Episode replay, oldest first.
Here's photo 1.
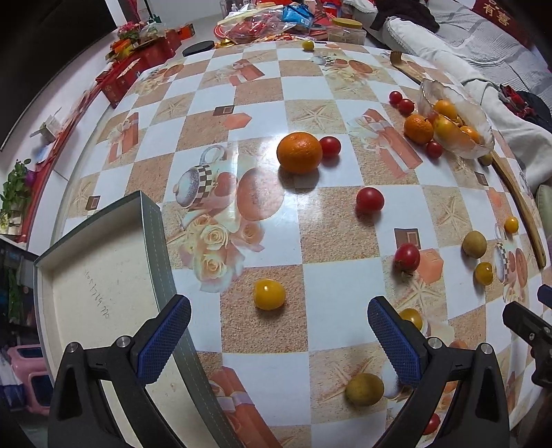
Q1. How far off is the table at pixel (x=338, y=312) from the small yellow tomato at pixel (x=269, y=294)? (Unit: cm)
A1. 5 cm

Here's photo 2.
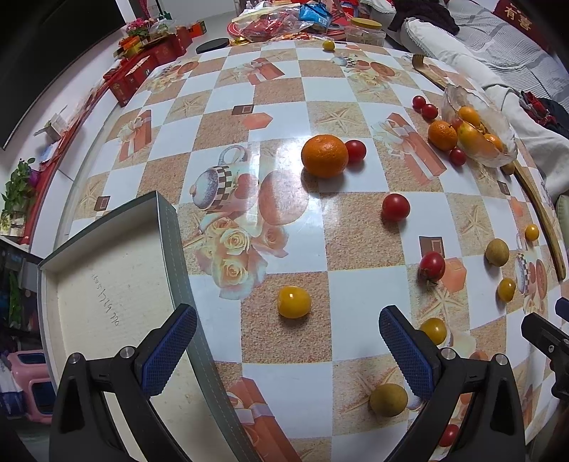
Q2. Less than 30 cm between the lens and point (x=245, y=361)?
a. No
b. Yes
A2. b

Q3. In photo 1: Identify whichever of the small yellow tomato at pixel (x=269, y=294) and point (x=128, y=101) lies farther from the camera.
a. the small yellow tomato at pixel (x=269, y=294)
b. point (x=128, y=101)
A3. b

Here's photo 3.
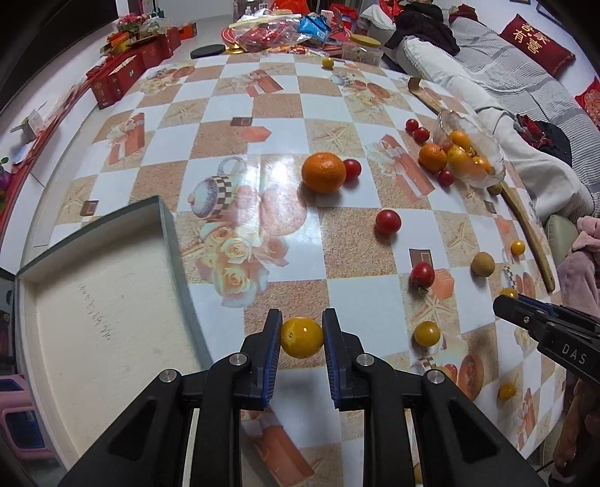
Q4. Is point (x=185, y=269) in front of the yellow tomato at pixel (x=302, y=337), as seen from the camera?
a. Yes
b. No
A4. b

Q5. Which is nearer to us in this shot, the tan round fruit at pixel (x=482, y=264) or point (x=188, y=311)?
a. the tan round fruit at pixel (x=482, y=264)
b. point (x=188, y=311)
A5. b

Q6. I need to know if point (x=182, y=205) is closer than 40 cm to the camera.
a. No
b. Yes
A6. b

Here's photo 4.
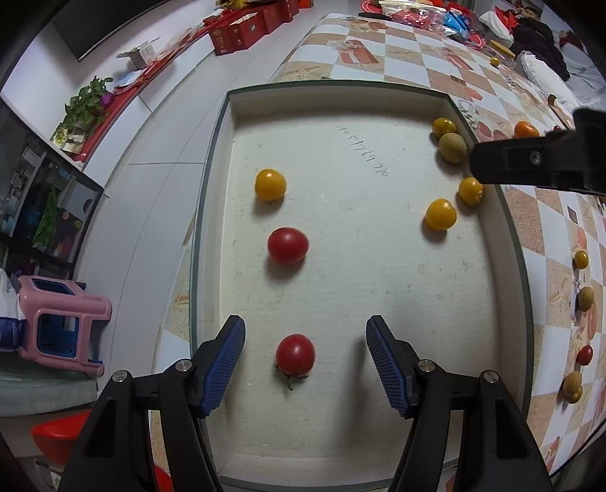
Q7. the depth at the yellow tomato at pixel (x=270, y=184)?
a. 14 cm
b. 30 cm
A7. a

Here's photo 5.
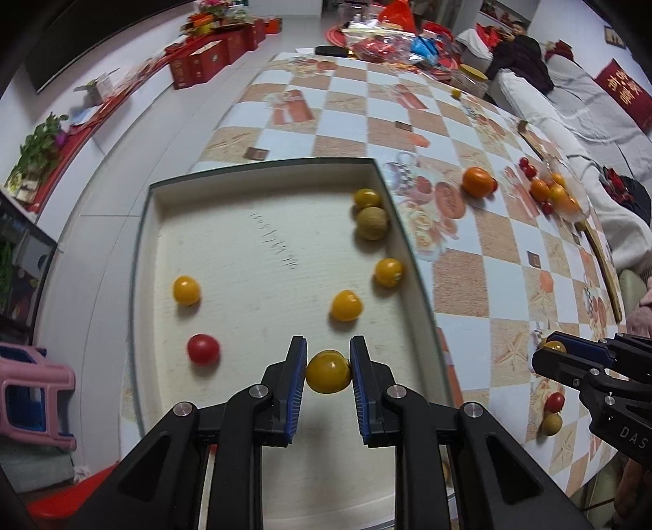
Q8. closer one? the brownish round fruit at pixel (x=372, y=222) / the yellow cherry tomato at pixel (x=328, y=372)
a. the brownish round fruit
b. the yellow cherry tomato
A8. b

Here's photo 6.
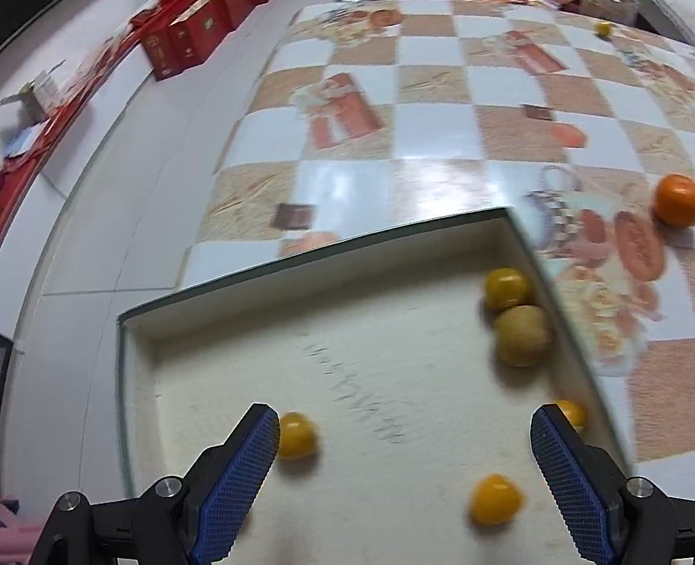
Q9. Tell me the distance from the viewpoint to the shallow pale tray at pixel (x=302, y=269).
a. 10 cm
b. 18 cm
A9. b

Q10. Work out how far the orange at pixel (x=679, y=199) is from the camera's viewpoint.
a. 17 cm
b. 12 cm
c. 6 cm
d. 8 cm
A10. a

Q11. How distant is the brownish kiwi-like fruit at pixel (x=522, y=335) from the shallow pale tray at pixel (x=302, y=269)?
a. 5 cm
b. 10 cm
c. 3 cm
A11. b

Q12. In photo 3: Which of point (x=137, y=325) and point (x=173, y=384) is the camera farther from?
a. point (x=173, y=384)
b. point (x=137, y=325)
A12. b

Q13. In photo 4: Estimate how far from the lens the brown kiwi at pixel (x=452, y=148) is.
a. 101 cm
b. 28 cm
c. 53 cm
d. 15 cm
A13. d

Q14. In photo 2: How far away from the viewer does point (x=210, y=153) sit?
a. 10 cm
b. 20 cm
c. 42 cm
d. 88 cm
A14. b

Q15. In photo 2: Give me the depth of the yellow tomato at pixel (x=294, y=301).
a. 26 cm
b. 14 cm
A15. b

